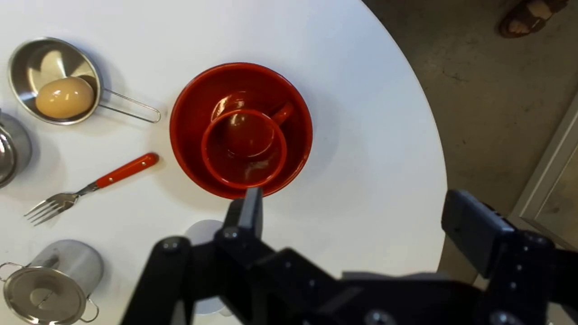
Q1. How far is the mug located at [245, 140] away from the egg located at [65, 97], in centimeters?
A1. 20.8

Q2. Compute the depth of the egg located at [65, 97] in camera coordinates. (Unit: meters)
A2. 0.372

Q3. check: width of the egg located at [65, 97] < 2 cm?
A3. no

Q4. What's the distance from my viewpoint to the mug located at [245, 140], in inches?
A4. 17.0

